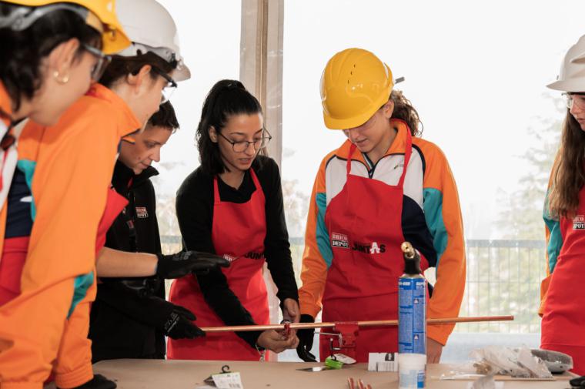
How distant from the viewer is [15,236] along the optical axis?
1289 millimetres

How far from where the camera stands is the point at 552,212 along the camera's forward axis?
2355 mm

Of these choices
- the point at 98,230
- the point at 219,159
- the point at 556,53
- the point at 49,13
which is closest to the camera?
the point at 49,13

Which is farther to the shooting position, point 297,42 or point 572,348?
point 297,42

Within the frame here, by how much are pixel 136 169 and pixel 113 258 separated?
0.48m

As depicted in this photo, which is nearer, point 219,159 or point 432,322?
point 432,322

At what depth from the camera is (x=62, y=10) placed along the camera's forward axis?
3.50ft

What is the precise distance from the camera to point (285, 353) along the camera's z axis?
3.41m

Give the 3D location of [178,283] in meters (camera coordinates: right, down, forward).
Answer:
(-0.43, 0.34, 2.53)

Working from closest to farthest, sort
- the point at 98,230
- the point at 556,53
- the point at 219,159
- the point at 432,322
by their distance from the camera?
the point at 98,230, the point at 432,322, the point at 219,159, the point at 556,53

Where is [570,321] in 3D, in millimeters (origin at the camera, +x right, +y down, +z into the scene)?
(936, 427, 2240)

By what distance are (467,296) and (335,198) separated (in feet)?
4.46

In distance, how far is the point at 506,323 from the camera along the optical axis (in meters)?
3.33

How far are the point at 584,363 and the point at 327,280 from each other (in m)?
0.89

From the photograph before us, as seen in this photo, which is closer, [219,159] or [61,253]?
[61,253]

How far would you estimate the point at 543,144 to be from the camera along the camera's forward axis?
322 centimetres

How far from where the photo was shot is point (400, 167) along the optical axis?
2219mm

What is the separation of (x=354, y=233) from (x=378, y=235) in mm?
84

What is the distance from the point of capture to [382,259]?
2186mm

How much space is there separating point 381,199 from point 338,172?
7.9 inches

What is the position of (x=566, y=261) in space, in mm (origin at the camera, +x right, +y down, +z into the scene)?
(942, 230, 2285)

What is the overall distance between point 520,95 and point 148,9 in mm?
2088

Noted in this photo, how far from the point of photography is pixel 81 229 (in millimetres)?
1172
